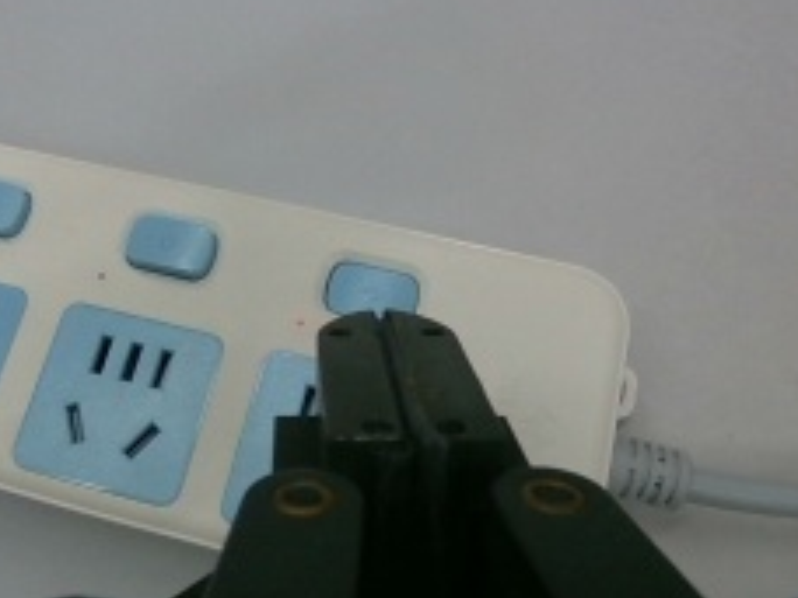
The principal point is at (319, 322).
Question: Determine the vector, in mm, from the camera's origin to the power strip, with components along x right, y down, z forward.
Answer: [-51, -2, 153]

Question: Please provide the camera-relative position of the blue switch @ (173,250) as an (x, y, z) triple in mm, using the convention x right, y down, z forward.
Answer: [-29, -15, 154]

